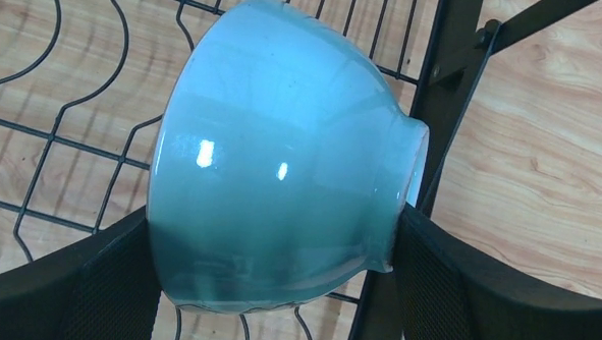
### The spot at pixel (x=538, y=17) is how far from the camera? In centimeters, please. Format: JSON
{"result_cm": 14.7}

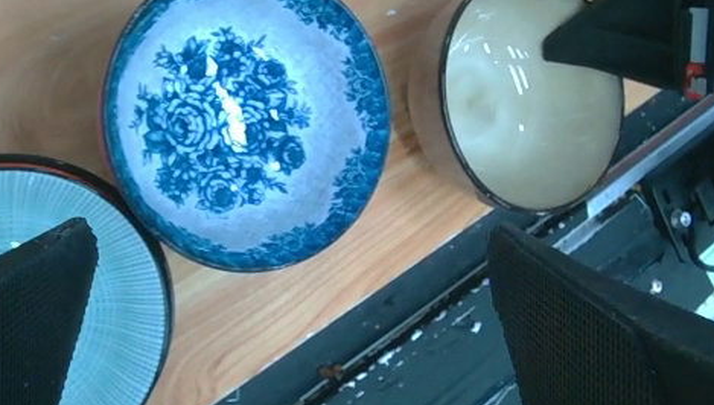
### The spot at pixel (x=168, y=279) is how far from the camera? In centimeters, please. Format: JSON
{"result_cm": 25.2}

